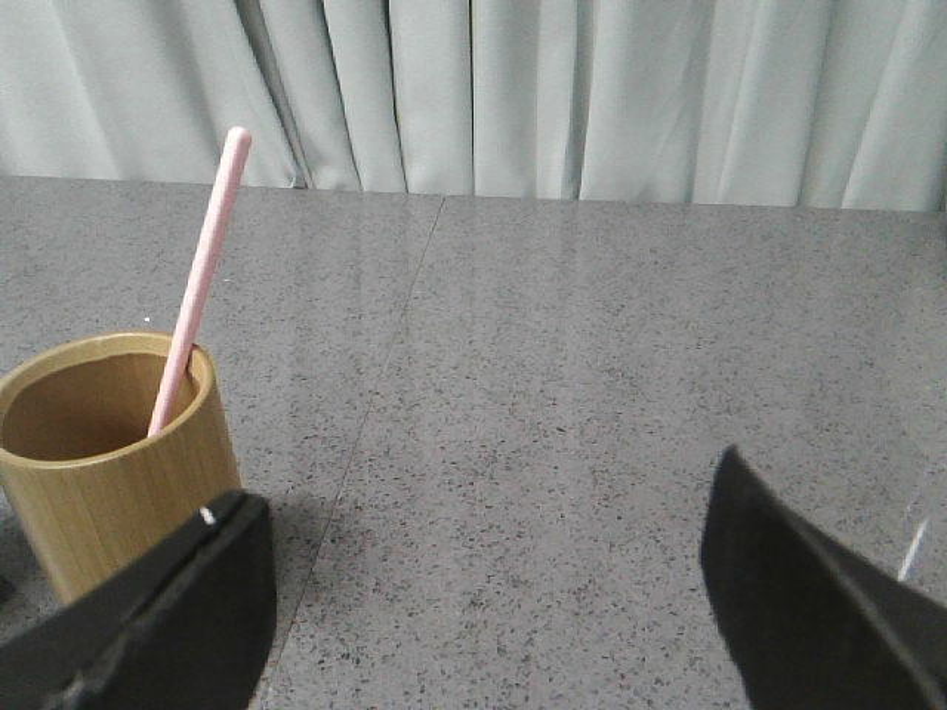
Is the strip of image to the left of the pale pink chopstick @ (238, 136) narrower than the strip to its right?
Yes.
After the wrist spins the camera 180 degrees about its viewing axis, where does the tan bamboo holder @ (96, 491) appear, left or right?
Right.
